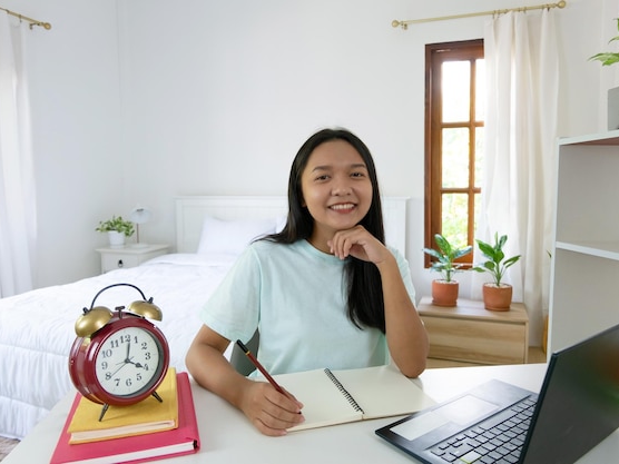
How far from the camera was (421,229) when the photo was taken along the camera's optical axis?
3477 millimetres

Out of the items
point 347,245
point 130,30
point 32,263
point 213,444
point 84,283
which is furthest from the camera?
point 130,30

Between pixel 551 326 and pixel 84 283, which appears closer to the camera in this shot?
pixel 551 326

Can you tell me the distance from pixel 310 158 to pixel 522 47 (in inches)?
101

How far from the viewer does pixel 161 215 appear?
417 centimetres

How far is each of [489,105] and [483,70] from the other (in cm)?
33

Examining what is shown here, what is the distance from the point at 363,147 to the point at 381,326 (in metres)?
0.44

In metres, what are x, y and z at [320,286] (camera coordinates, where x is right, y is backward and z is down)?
(0.03, -1.13, 0.13)

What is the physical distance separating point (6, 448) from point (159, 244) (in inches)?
91.4

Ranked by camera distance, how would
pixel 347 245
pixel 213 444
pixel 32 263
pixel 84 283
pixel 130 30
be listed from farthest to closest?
pixel 130 30
pixel 32 263
pixel 84 283
pixel 347 245
pixel 213 444

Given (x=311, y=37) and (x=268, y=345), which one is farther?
(x=311, y=37)

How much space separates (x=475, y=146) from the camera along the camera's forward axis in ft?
11.2

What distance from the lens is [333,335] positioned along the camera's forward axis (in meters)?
1.08

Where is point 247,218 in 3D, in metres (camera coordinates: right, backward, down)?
(-0.50, -3.79, -0.11)

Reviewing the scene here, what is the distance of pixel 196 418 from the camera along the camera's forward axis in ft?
2.62

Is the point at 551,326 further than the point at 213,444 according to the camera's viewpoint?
Yes

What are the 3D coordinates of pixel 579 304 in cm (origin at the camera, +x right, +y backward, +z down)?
(70, -122, 19)

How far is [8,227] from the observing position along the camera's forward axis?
3156 mm

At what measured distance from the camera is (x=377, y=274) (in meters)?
1.16

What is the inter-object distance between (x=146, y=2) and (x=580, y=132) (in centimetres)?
358

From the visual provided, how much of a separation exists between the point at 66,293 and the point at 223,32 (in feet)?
8.17

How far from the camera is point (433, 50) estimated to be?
11.1 feet

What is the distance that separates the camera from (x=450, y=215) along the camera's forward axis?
3.51 meters
